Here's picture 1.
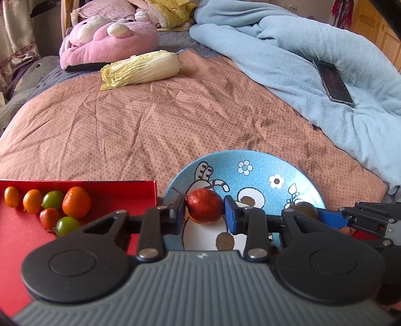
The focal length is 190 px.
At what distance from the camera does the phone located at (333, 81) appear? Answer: 0.372m
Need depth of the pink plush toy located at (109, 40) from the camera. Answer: 0.429m
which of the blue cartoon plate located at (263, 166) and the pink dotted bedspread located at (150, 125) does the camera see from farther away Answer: the pink dotted bedspread
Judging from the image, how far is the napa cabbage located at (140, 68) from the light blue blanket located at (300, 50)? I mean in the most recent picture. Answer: 0.444m
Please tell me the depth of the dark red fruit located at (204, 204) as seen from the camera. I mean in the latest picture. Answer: 0.136m
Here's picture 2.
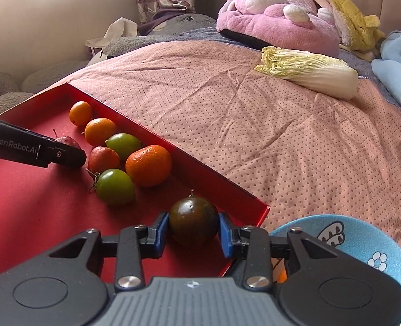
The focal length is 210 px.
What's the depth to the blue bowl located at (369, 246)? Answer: 0.145m
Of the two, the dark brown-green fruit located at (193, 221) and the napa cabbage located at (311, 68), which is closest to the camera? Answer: the dark brown-green fruit
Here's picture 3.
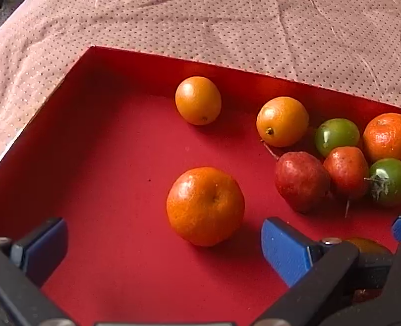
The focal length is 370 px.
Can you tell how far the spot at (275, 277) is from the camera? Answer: 0.185m
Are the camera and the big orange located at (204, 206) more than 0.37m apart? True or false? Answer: false
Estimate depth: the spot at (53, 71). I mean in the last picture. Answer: 0.280m
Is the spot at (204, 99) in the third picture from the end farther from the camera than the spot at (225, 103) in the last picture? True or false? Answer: true
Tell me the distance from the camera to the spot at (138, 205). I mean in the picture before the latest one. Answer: 0.178m
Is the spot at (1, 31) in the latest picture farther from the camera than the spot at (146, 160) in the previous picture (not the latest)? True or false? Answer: true
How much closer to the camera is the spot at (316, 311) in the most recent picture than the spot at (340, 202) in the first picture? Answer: 0.164m
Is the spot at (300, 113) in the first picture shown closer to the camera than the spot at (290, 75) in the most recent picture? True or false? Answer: false
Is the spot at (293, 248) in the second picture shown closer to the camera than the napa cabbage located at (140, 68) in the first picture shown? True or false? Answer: true
